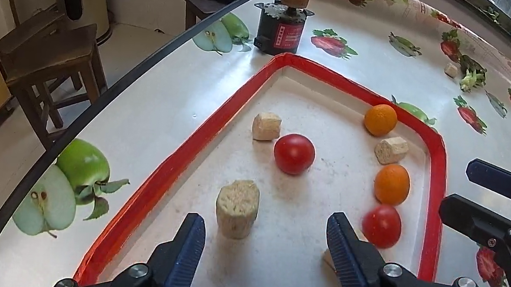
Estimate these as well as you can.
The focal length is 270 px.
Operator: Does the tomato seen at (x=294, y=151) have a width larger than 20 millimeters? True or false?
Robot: True
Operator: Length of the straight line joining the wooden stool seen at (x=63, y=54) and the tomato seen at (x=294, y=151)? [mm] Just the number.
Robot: 960
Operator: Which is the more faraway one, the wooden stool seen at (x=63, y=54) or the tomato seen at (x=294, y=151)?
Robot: wooden stool
